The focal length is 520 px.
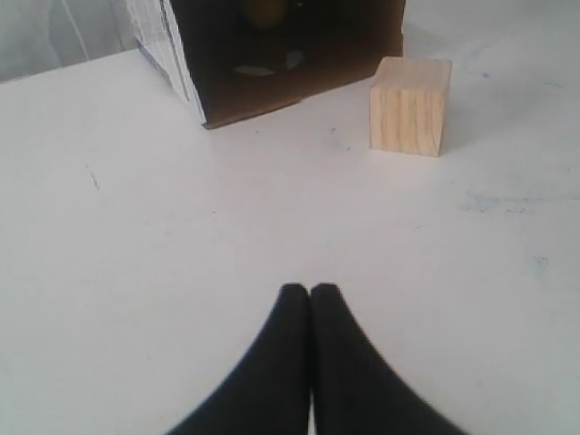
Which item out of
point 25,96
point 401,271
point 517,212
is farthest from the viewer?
point 25,96

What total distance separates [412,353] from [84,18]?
594 millimetres

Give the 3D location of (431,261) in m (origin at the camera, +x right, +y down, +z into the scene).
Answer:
(0.093, 0.029, 0.347)

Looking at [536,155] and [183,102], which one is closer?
[536,155]

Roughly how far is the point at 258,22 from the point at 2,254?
0.28 metres

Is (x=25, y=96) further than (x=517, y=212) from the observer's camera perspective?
Yes

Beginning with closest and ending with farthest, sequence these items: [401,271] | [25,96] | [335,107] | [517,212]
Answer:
[401,271] → [517,212] → [335,107] → [25,96]

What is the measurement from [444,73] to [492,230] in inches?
5.63

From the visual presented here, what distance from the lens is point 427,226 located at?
1.223ft

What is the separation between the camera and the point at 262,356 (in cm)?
8.7

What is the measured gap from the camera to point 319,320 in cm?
9.8

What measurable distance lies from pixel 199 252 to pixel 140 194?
91 mm

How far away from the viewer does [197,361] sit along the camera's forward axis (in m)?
0.30

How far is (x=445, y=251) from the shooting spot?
35.3 cm

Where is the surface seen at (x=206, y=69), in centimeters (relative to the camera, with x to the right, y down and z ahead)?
(-7.3, -12.9, 45.4)

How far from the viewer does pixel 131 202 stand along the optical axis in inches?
16.44

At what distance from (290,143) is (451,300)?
21.0cm

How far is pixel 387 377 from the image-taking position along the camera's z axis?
80 mm

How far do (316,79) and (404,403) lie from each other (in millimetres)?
490

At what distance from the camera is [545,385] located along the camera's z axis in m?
0.28

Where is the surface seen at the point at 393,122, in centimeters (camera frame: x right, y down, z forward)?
(8.5, -7.8, 42.5)

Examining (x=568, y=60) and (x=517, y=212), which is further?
(x=568, y=60)

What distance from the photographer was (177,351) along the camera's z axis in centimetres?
30.8
